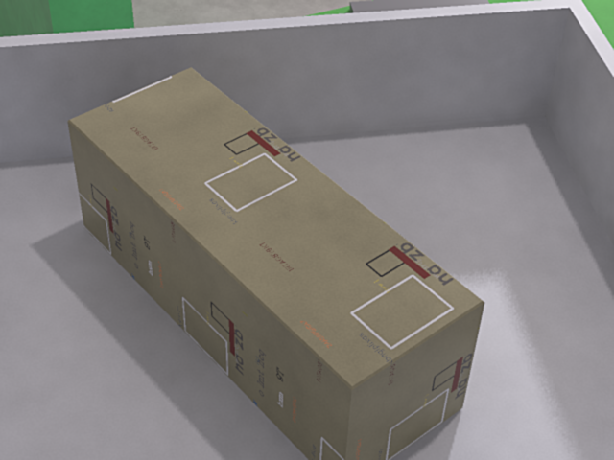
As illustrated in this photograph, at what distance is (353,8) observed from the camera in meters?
0.687

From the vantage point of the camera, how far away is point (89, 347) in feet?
1.585

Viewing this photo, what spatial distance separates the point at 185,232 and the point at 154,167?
0.141 feet

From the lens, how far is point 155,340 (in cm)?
48.7

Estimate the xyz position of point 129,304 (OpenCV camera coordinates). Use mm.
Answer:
(-82, 35, 503)

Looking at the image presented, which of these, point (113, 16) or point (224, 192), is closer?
point (224, 192)

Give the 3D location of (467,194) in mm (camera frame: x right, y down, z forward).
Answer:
(84, -19, 565)

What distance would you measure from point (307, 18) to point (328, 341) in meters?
0.212

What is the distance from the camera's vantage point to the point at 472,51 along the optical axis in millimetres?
575

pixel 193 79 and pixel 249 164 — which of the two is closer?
pixel 249 164

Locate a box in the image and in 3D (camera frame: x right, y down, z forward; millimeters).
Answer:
(275,270), at (-12, 16, 425)

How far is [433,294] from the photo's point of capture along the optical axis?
41.9cm

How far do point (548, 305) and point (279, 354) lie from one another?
0.154 m

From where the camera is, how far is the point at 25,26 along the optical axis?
5.897 feet

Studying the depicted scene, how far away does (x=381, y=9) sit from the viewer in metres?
0.687

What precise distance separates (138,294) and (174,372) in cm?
5.0

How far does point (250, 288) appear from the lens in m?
0.418

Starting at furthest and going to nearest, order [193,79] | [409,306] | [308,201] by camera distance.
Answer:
[193,79]
[308,201]
[409,306]
